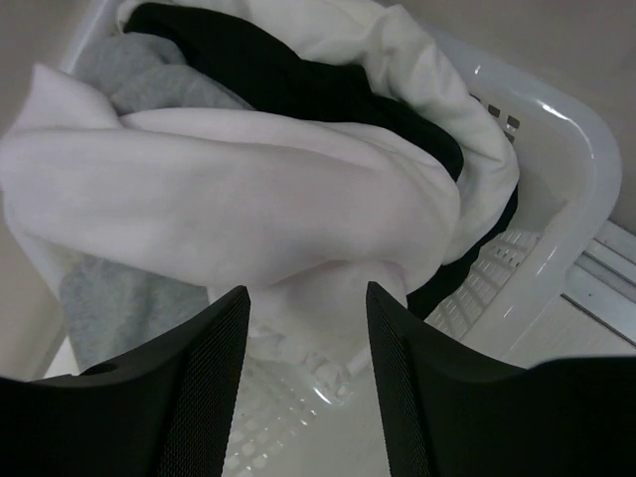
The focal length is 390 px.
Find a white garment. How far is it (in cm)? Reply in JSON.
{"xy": [303, 213], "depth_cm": 15.4}
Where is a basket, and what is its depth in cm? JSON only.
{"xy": [290, 431], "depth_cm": 31.3}
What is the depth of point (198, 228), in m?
0.159
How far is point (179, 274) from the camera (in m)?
0.169
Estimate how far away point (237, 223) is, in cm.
15.6
